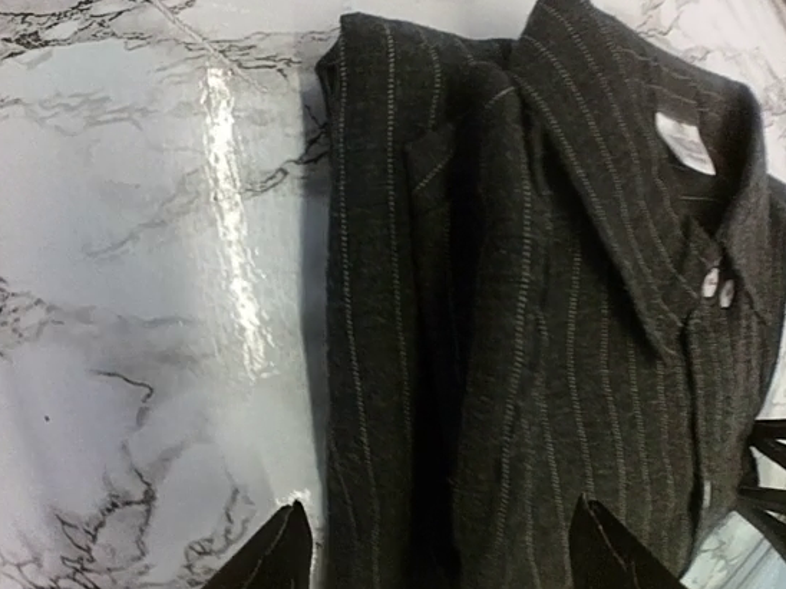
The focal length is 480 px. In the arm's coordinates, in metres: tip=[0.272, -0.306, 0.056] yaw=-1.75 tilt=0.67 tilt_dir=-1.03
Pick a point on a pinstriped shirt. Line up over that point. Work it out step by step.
Pinstriped shirt: at (521, 277)
Going straight down, the gripper lands at: (380, 479)
Error right in the picture: about 0.025 m
Error up in the picture: about 0.053 m
Picture right, in the arm's axes = (cos(yaw), sin(yaw)) = (cos(-1.75), sin(-1.75)) = (-0.178, -0.984)
Picture up, in the arm's axes = (-sin(yaw), cos(yaw)) = (0.984, -0.178)
Move = error right * picture right + error up * picture up = 0.025 * (-0.178, -0.984) + 0.053 * (0.984, -0.178) = (0.048, -0.034) m
Goal = tip + move = (0.272, -0.306) + (0.048, -0.034) = (0.320, -0.340) m
Length of the move = sqrt(0.048^2 + (-0.034)^2) = 0.059 m
Lined up before moving (within 0.02 m)? 0.059 >= 0.02, so no
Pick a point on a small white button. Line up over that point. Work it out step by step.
Small white button: at (709, 287)
Going straight down, the gripper lands at: (380, 479)
Error right in the picture: about 0.121 m
Error up in the picture: about 0.047 m
Picture right, in the arm's axes = (cos(yaw), sin(yaw)) = (cos(-1.75), sin(-1.75)) = (-0.178, -0.984)
Picture up, in the arm's axes = (-sin(yaw), cos(yaw)) = (0.984, -0.178)
Move = error right * picture right + error up * picture up = 0.121 * (-0.178, -0.984) + 0.047 * (0.984, -0.178) = (0.025, -0.127) m
Goal = tip + move = (0.272, -0.306) + (0.025, -0.127) = (0.297, -0.433) m
Length of the move = sqrt(0.025^2 + (-0.127)^2) = 0.129 m
Lined up before moving (within 0.02 m)? 0.129 >= 0.02, so no
